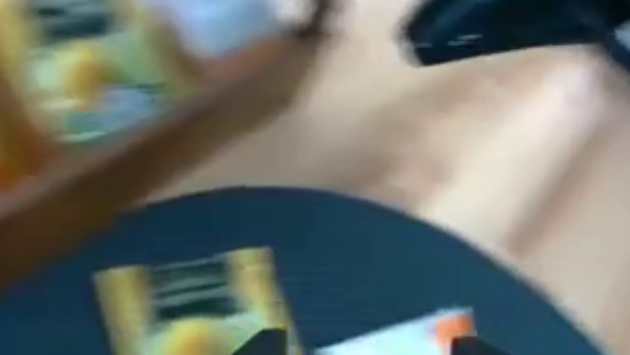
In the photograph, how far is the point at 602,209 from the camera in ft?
1.422

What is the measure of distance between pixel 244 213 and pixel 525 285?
0.159 meters

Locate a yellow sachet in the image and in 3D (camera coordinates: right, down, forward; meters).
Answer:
(193,327), at (-0.048, 0.059, 0.261)

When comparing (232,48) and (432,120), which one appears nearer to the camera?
(232,48)

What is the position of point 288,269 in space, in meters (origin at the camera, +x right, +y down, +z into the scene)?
(-0.012, 0.042, 0.298)

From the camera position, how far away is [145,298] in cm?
26.0

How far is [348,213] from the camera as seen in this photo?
0.334m

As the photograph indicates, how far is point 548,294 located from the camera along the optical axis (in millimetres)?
363

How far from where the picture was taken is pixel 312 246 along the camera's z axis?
31.2 cm

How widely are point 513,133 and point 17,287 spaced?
0.319 meters

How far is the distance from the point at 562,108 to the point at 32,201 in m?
0.384

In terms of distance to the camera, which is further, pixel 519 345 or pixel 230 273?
pixel 519 345

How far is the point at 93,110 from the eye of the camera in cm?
25.0

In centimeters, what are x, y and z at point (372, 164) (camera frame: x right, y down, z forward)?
(3.1, -0.7, 36.7)

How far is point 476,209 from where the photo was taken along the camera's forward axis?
0.381 meters

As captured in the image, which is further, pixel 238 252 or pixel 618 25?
pixel 238 252

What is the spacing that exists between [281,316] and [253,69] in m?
0.110

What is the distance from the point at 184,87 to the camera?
10.82 inches
